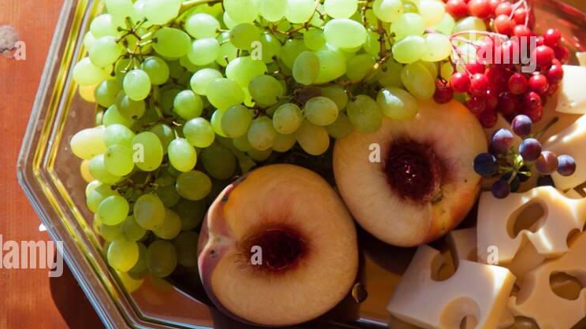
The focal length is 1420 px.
Q: What's the distance from my viewpoint to the cheese cube with holes at (452, 297)? No need to be exact.
A: 599 mm
